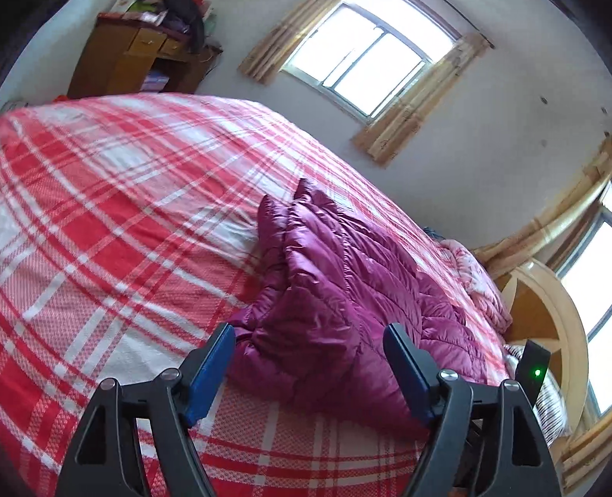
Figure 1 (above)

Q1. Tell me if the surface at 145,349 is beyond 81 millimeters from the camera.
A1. yes

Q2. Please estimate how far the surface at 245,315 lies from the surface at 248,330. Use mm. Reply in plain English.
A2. A straight line from the surface at 245,315 to the surface at 248,330 would be 13 millimeters long.

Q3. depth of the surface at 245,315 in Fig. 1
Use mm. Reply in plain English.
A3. The surface at 245,315 in Fig. 1 has a depth from the camera of 149 millimeters.

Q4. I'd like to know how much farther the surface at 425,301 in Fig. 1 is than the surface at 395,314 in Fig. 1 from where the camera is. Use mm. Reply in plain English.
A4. The additional distance from the camera to the surface at 425,301 in Fig. 1, beyond the surface at 395,314 in Fig. 1, is 102 millimeters.

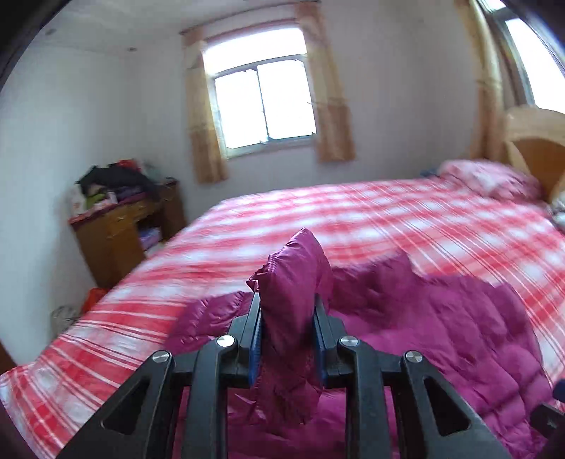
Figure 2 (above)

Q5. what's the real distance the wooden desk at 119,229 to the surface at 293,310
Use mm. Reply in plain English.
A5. The vector from the wooden desk at 119,229 to the surface at 293,310 has a length of 1750 millimeters.

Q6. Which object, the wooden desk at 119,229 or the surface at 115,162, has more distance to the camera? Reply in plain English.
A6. As for the wooden desk at 119,229 and the surface at 115,162, the farther away is the surface at 115,162.

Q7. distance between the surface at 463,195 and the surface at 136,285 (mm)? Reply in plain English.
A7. The surface at 463,195 and the surface at 136,285 are 1309 millimeters apart.

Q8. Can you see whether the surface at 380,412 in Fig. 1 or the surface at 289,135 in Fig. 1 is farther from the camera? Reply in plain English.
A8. Checking the surface at 380,412 in Fig. 1 against the surface at 289,135 in Fig. 1, the farther from the camera turns out to be the surface at 289,135 in Fig. 1.

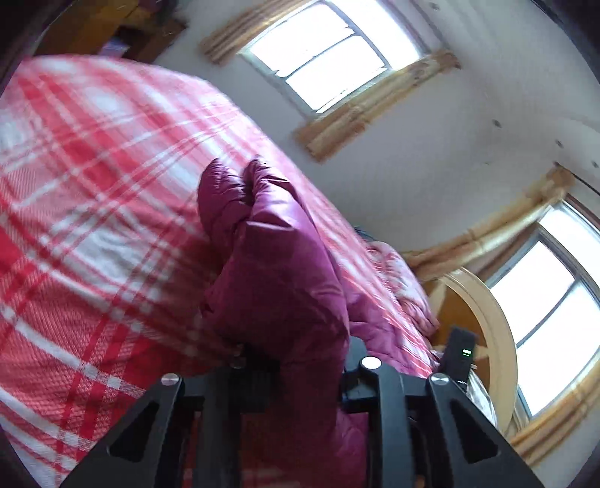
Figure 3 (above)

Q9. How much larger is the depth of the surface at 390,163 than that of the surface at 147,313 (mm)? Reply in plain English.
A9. Seen from the camera, the surface at 390,163 lies further off than the surface at 147,313 by about 1922 millimeters.

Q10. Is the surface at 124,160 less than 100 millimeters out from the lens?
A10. no

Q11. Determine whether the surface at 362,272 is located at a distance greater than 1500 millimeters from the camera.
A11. no

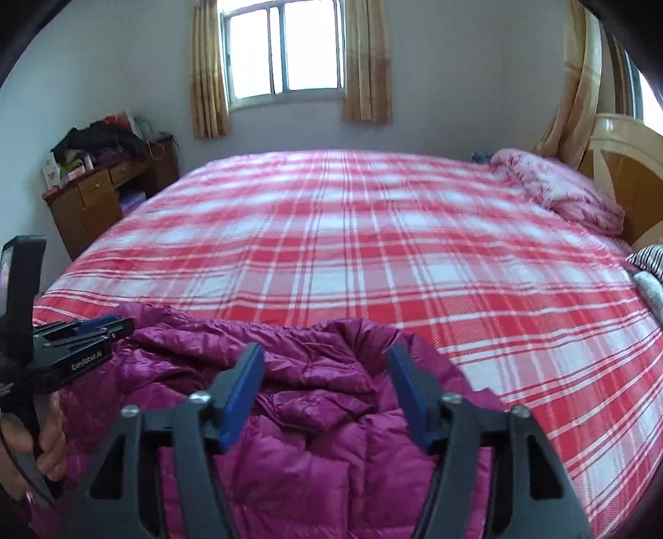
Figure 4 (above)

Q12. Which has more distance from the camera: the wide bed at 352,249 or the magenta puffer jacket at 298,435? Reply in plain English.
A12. Of the magenta puffer jacket at 298,435 and the wide bed at 352,249, the one sitting further away is the wide bed.

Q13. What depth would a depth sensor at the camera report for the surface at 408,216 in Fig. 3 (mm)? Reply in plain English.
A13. The distance from the camera to the surface at 408,216 in Fig. 3 is 2226 millimeters.

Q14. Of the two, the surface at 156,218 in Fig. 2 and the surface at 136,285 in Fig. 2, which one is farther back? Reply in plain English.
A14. Between the surface at 156,218 in Fig. 2 and the surface at 136,285 in Fig. 2, the one lying at greater depth is the surface at 156,218 in Fig. 2.

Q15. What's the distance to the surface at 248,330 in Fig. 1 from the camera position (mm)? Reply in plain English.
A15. The distance between the lens and the surface at 248,330 in Fig. 1 is 138 millimeters.

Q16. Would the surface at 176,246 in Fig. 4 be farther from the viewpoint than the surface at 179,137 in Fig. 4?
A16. no

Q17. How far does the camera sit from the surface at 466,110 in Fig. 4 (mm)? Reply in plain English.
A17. The scene depth at the surface at 466,110 in Fig. 4 is 1396 millimeters.

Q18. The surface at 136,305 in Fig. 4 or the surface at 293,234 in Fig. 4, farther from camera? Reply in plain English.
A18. Of the two, the surface at 136,305 in Fig. 4 and the surface at 293,234 in Fig. 4, the farther is the surface at 293,234 in Fig. 4.

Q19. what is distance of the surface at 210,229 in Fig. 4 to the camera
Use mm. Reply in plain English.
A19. The surface at 210,229 in Fig. 4 lies at roughly 481 millimeters from the camera.

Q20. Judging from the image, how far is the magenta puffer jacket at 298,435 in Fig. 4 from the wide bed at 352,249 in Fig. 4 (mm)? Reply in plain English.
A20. The Euclidean distance from the magenta puffer jacket at 298,435 in Fig. 4 to the wide bed at 352,249 in Fig. 4 measures 290 millimeters.

